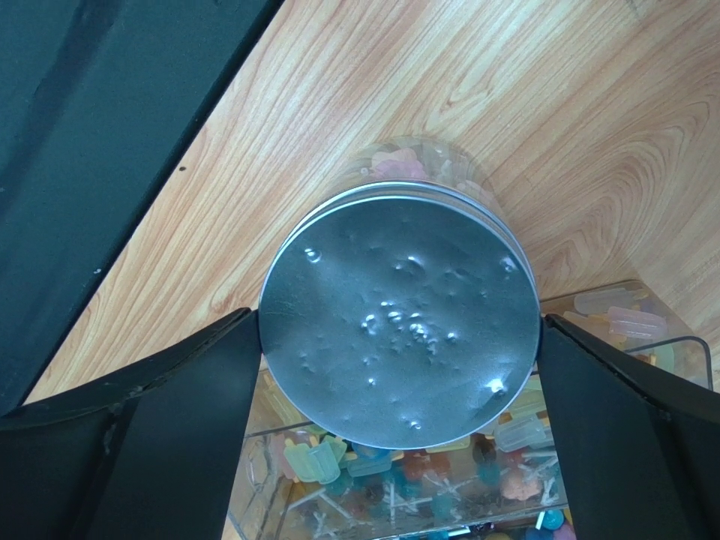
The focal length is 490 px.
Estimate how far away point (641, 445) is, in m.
0.082
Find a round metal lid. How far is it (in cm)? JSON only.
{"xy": [399, 321], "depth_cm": 13.4}
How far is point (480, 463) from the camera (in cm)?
28.5
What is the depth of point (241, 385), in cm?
12.8
